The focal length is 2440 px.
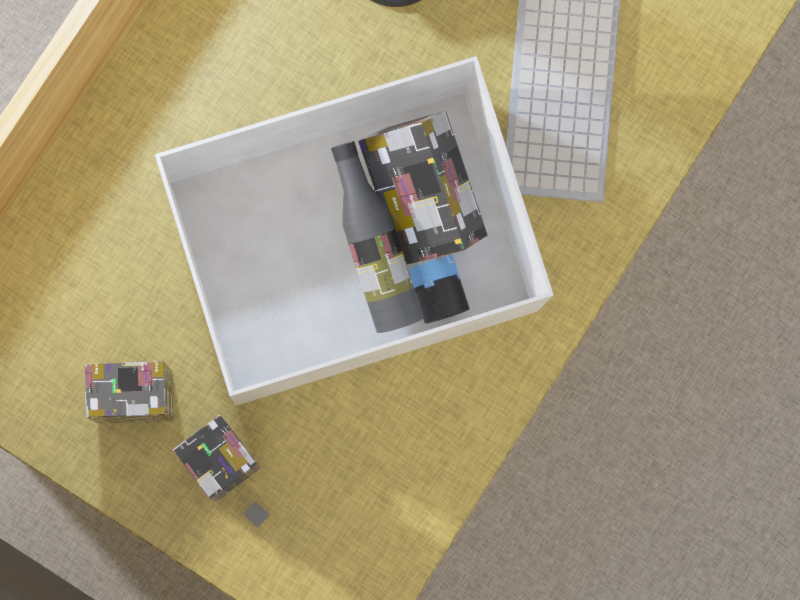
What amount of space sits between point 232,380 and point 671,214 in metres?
1.20

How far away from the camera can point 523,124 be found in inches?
122.52

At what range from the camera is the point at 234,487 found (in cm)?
305.3

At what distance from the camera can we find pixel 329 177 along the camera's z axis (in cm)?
311.1

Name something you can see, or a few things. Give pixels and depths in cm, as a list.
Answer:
- box (424,187): 294.3 cm
- block (256,514): 305.5 cm

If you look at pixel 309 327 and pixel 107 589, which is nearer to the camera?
pixel 309 327

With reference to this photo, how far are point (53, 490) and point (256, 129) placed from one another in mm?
1245

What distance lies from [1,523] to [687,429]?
113.2cm

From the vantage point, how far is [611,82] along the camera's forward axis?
10.249 ft

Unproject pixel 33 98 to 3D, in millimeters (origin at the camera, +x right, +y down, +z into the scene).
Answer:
(-427, -235, 2842)

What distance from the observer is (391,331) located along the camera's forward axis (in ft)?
10.16

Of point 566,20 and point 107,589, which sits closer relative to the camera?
point 566,20

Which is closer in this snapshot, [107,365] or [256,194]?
[107,365]

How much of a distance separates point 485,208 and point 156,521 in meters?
0.57

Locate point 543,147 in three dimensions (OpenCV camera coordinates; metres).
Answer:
(0.183, -0.194, 3.113)

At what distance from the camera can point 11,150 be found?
114.24 inches

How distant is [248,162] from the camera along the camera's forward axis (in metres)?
3.11

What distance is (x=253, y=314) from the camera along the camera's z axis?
309.2 centimetres
